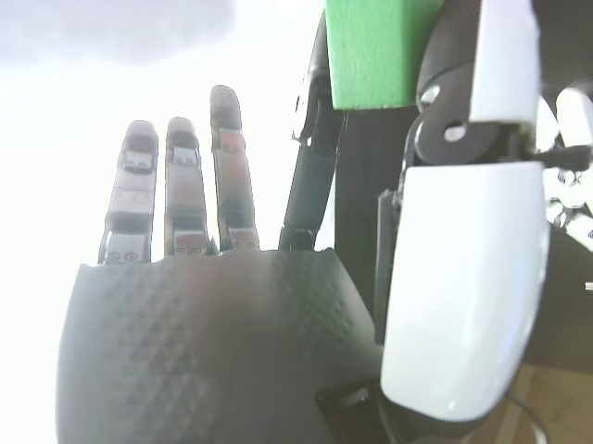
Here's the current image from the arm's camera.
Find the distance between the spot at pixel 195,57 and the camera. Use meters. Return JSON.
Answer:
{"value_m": 0.341}
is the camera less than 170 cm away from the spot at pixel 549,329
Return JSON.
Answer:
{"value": true}
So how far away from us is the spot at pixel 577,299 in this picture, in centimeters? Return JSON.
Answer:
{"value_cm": 69.8}
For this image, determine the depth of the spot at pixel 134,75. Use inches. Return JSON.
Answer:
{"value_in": 12.1}
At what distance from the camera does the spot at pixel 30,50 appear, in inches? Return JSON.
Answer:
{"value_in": 9.7}
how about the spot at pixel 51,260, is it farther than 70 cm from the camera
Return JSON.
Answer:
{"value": false}
